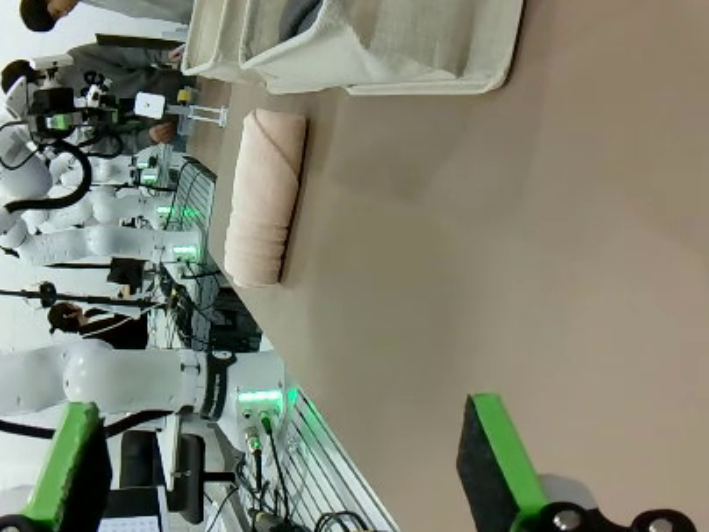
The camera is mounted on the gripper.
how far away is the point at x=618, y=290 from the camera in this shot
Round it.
29cm.
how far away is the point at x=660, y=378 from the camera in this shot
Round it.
26cm.
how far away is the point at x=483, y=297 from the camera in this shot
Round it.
40cm.
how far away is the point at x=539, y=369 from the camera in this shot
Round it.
34cm.
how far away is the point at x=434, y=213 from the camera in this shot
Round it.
47cm.
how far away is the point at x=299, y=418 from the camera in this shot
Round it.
108cm.
